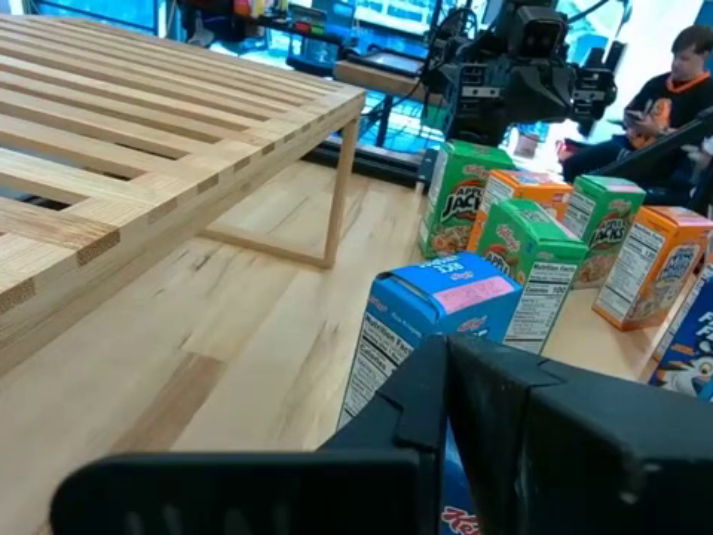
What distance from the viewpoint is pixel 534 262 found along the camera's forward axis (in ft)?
0.98

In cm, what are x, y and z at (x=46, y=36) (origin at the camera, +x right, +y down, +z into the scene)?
(-19.5, -14.6, 32.0)

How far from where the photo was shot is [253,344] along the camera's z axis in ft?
1.21

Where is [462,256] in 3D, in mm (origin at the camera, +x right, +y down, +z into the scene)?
(60, -6, 265)

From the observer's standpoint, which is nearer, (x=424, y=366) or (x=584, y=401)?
(x=584, y=401)

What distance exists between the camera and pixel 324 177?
2.367 feet

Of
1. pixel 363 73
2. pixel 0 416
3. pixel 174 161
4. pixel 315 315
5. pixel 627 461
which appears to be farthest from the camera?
pixel 363 73

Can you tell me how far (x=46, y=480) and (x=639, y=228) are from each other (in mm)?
497

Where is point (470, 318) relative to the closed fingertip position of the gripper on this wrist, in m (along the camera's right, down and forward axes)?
(0.036, 0.005, 0.124)

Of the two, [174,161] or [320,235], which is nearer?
[174,161]

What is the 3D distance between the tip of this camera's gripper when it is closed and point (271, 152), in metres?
0.15

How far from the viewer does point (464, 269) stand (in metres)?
0.25

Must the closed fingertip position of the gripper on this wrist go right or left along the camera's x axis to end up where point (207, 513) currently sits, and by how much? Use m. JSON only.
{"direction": "left", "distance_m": 0.031}

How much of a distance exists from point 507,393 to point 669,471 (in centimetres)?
3.4

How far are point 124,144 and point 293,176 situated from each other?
525 millimetres

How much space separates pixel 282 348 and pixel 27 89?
22.5 cm

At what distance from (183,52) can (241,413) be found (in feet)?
0.89

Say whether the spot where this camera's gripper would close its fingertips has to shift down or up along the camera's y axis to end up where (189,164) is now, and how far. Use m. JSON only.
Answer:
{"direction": "up", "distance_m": 0.056}

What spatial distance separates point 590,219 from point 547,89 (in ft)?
0.53

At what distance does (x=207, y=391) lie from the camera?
0.32 metres

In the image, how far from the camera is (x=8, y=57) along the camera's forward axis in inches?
10.11

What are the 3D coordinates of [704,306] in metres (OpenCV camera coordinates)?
(0.251, 0.028, 0.322)

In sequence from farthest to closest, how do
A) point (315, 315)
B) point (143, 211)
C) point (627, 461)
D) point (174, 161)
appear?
1. point (315, 315)
2. point (174, 161)
3. point (143, 211)
4. point (627, 461)

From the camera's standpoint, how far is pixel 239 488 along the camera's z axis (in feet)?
0.12

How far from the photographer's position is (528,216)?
33.4 cm

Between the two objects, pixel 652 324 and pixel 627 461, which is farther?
pixel 652 324

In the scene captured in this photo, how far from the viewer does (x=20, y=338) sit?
0.359ft
